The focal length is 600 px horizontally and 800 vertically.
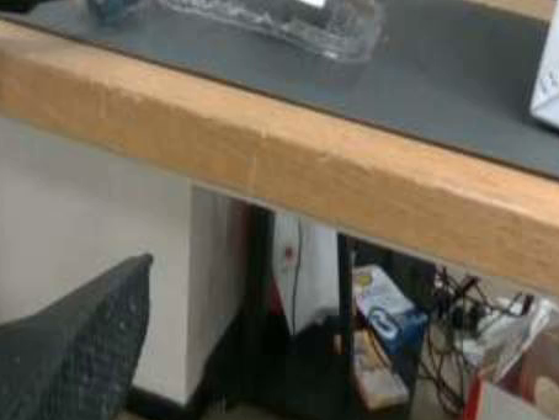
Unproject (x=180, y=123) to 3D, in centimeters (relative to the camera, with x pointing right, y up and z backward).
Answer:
(-4.0, 2.6, -25.2)

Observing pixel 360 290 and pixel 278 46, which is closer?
pixel 278 46

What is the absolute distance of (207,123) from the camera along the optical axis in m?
0.248

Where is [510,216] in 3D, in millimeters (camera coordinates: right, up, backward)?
(88, -2, -219)

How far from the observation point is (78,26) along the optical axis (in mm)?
311

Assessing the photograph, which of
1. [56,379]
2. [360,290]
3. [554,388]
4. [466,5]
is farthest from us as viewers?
[360,290]

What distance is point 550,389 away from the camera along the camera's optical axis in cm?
113.5

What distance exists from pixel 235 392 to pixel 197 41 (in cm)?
102.3

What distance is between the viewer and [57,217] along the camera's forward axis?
3.964ft

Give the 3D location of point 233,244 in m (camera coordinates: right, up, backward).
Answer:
(-0.097, -0.058, -1.309)

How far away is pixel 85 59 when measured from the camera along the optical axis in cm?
28.0

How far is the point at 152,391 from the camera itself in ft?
4.120

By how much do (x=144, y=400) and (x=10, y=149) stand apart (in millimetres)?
448

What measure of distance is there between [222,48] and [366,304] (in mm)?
1196

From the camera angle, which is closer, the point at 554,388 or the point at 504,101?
the point at 504,101

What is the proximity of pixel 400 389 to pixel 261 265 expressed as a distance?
358mm

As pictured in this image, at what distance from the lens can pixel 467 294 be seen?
1.639 metres

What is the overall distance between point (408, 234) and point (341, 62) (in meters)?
0.121

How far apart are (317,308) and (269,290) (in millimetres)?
125

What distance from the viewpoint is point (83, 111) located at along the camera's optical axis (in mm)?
265

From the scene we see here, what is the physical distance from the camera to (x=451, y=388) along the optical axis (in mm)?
1417

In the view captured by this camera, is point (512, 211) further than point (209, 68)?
No

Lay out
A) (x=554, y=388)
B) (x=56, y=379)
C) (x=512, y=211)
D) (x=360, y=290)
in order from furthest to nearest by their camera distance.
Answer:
(x=360, y=290)
(x=554, y=388)
(x=512, y=211)
(x=56, y=379)
